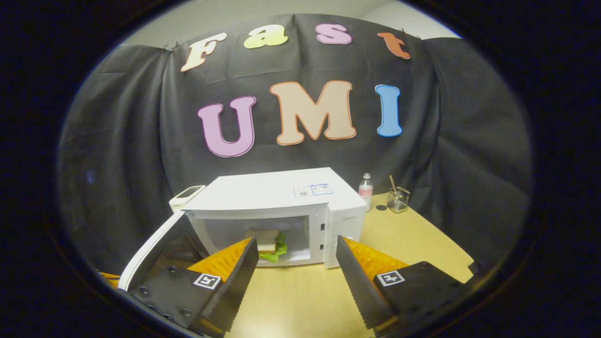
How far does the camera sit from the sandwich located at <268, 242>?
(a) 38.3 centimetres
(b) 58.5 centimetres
a
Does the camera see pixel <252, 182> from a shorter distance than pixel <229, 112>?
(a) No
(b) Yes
b
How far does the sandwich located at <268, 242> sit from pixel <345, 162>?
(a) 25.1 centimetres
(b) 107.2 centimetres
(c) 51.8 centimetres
c
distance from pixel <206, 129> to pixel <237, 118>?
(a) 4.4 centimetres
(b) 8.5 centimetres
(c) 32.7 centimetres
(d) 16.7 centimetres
d
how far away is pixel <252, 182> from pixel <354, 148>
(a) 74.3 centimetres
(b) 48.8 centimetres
b
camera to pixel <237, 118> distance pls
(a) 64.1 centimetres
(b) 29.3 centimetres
a
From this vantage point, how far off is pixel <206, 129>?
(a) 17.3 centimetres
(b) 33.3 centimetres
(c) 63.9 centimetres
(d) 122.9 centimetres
c
